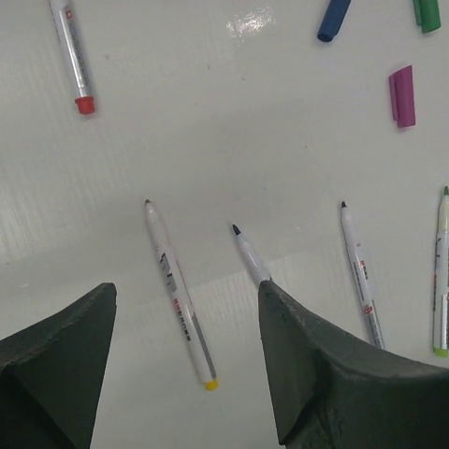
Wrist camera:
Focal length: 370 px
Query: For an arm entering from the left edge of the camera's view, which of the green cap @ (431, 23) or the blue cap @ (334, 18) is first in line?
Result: the blue cap
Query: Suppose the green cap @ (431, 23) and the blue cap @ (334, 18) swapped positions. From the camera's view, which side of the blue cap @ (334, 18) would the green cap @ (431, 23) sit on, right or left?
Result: left
